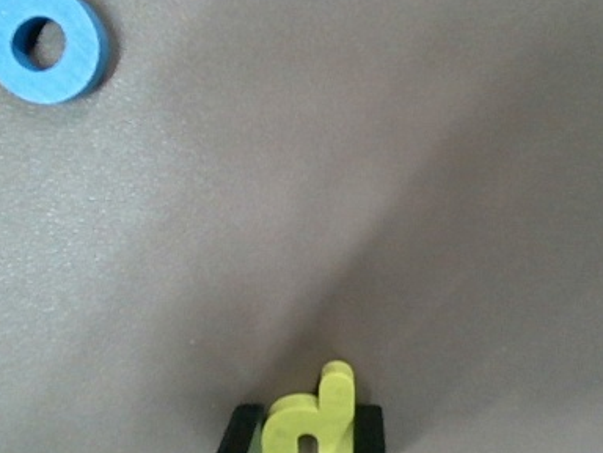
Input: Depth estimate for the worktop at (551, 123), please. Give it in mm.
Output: approx. 141 mm
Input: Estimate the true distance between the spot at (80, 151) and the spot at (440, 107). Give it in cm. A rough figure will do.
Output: approx. 8 cm
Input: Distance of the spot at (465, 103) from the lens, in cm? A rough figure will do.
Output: approx. 14 cm
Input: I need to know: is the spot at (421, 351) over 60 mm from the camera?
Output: yes
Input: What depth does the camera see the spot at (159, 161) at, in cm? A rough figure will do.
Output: approx. 14 cm
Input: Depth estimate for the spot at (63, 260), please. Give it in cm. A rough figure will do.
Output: approx. 15 cm
